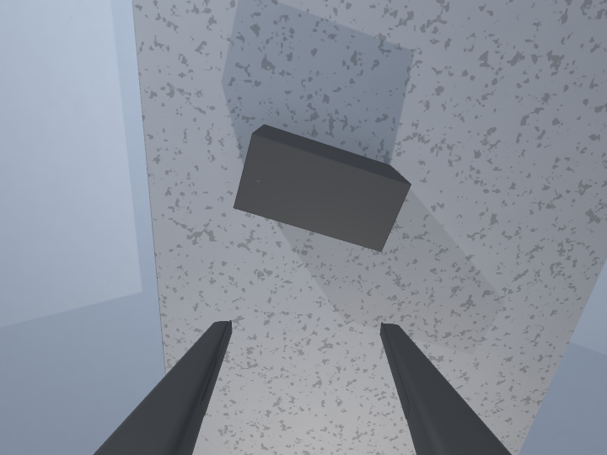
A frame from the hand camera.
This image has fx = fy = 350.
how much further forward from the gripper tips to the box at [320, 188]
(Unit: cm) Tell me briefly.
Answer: The box: 18.6 centimetres.
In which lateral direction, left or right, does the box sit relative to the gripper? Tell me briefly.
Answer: Right, I think.
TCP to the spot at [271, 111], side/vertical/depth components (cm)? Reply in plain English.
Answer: 3.7 centimetres left, 6.7 centimetres up and 26.8 centimetres forward, relative to the hand.
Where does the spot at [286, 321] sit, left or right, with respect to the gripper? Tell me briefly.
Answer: The spot at [286, 321]? left.
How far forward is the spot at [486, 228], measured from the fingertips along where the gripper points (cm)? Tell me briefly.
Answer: Approx. 27.1 centimetres.
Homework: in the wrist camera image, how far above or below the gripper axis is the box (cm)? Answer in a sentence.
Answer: I'd say 0.6 centimetres up.
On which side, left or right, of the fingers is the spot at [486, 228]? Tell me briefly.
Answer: Hmm, right.
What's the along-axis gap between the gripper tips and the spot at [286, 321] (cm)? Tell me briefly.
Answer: Around 27.4 centimetres forward.
